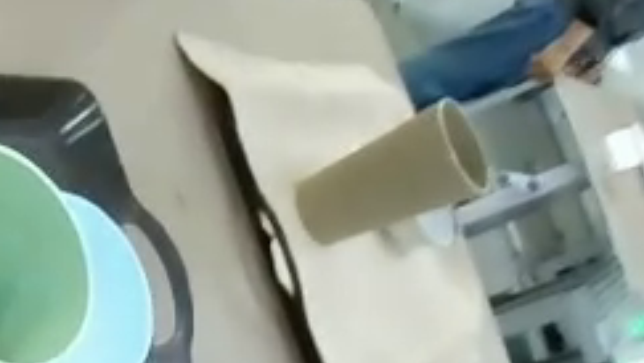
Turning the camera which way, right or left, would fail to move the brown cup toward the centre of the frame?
left
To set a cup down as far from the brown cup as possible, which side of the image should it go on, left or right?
left
